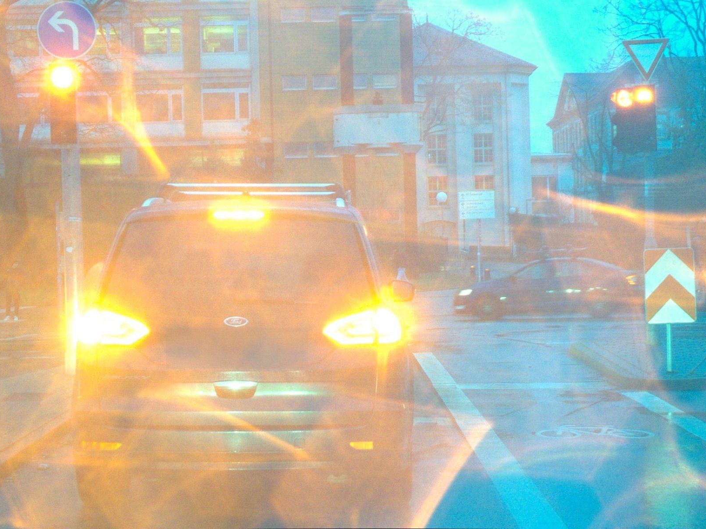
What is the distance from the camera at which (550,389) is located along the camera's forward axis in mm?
15294

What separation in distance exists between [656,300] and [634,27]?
4.45 m

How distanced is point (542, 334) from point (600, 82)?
260cm

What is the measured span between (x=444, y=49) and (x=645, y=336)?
4968mm

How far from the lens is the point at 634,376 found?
15.3 meters

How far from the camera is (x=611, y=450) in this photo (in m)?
15.2

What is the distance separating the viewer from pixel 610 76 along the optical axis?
60.4ft

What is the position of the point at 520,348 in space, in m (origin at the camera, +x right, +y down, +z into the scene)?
(1.70, 0.85, 15.38)

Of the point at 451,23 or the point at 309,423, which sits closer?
the point at 309,423

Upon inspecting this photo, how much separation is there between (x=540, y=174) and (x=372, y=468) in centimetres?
826

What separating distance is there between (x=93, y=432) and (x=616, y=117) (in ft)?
29.4

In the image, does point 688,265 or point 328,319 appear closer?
point 328,319

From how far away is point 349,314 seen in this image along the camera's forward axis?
7.58m

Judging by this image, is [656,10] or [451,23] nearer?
[656,10]

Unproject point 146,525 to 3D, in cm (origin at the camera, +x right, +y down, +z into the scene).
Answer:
(-102, 128, 747)

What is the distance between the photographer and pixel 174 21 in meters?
15.5

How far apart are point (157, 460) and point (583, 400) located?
8.51 meters

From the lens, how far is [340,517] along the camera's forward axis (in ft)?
24.5

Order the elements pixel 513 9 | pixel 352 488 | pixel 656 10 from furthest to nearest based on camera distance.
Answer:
pixel 513 9, pixel 656 10, pixel 352 488

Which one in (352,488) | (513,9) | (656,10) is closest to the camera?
(352,488)

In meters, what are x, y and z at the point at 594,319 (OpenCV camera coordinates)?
(2.45, 0.56, 15.35)

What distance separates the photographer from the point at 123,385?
25.0ft

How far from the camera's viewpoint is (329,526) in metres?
7.51
